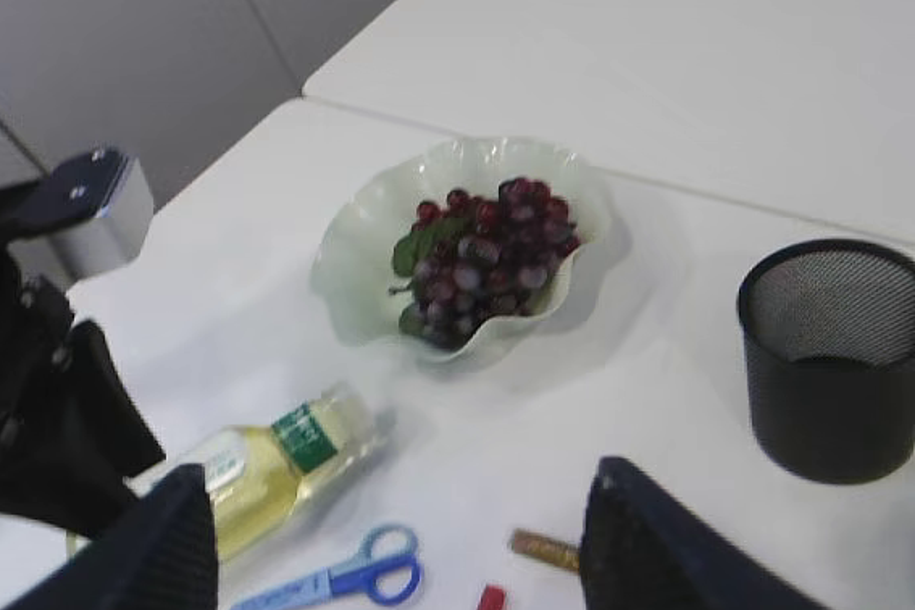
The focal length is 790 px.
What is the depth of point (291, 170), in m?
0.845
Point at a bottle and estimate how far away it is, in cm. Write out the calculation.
Location: (263, 472)
Edges: (236, 426), (289, 516)
Size in pixels = √((289 - 236)² + (516 - 426)²) = 104 px
True size ≈ 7.0 cm
Depth = focal length × true size / size in pixels = 790 × 7.0 / 104 = 53.2 cm
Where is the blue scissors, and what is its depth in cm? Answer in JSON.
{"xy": [354, 576], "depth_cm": 47.4}
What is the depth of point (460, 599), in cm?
44.9
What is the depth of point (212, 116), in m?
1.422
